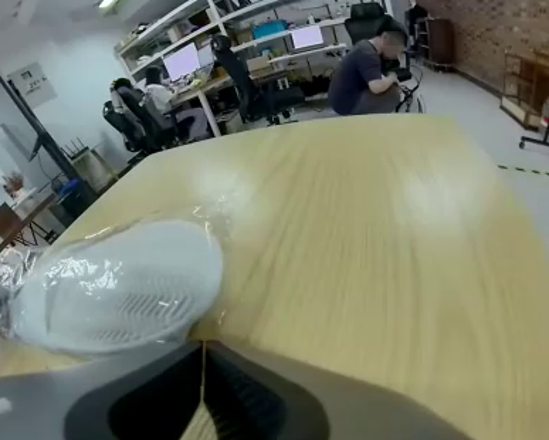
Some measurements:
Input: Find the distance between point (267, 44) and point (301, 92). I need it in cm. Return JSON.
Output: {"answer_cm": 131.6}
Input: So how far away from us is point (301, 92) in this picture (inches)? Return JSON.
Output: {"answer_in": 71.7}
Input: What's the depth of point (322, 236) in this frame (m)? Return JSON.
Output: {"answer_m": 0.157}
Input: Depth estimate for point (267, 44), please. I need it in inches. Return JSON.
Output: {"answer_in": 95.3}
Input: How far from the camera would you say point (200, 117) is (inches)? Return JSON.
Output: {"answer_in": 85.4}
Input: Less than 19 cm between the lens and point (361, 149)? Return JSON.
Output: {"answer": false}
